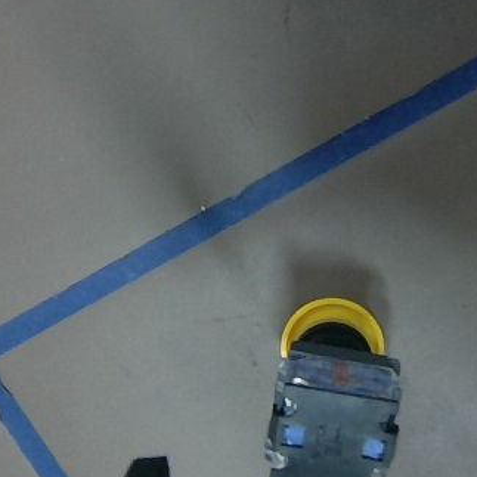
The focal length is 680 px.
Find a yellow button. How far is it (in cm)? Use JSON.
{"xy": [333, 417], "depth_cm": 19.7}
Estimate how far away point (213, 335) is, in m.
0.262
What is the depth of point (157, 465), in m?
0.141
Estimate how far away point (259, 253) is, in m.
0.257
